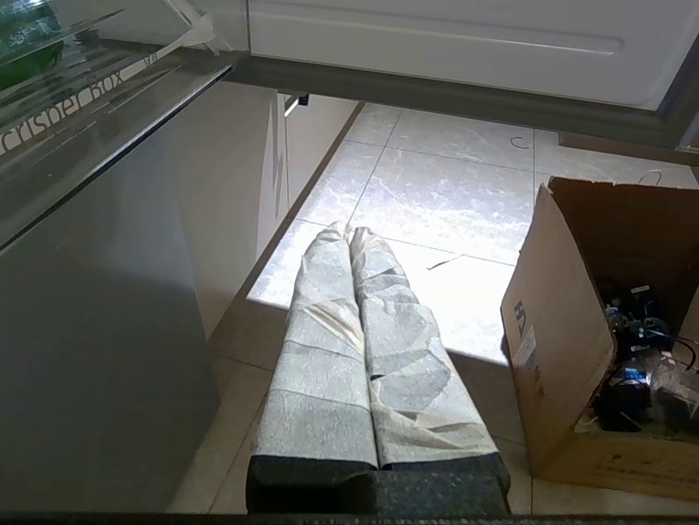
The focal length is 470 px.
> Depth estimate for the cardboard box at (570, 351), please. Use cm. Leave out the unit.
91.3
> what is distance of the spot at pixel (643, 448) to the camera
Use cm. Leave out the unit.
90.1
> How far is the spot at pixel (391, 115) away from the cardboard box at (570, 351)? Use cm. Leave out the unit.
177.6
